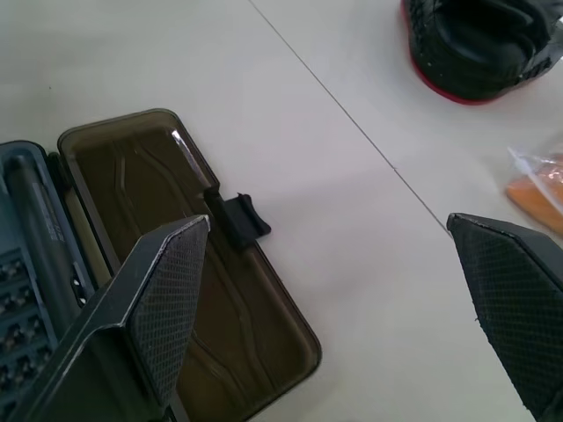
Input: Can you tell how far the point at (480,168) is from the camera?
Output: The camera is 342 millimetres from the point at (480,168).
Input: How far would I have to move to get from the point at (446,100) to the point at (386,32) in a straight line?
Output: Estimated: 123 millimetres.
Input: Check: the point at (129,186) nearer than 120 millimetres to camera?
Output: Nope.
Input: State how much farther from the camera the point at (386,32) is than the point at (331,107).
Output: Roughly 90 millimetres farther from the camera.
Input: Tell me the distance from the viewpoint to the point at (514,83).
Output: 352 millimetres.
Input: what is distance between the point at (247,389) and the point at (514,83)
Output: I'd say 383 millimetres.
